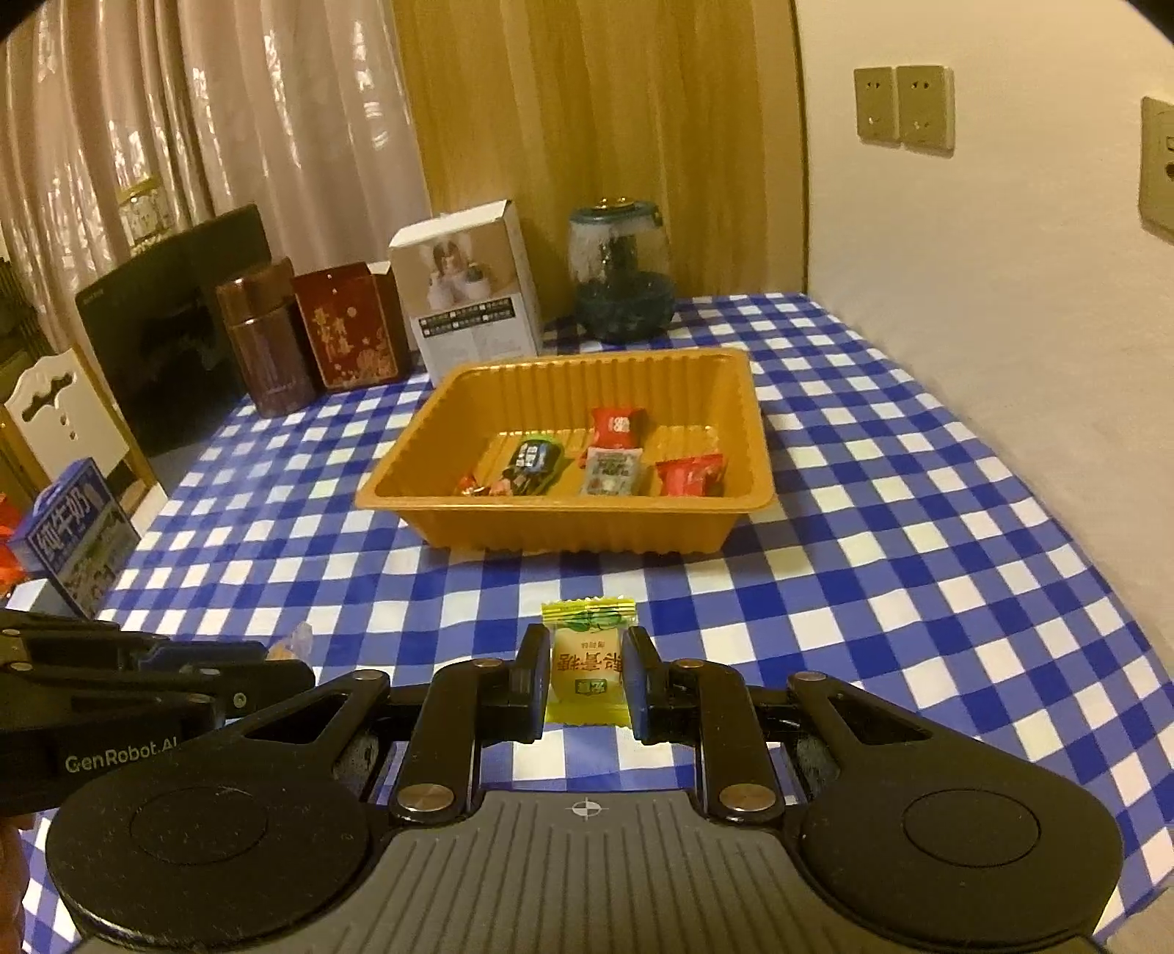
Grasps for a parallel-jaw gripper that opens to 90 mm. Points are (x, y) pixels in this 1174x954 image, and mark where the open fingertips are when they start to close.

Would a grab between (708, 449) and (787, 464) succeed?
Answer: Yes

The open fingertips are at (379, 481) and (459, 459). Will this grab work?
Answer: Yes

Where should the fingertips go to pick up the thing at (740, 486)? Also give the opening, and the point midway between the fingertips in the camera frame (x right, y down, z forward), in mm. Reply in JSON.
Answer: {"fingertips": [[707, 437], [772, 438]], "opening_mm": 49, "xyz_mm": [115, -52, 399]}

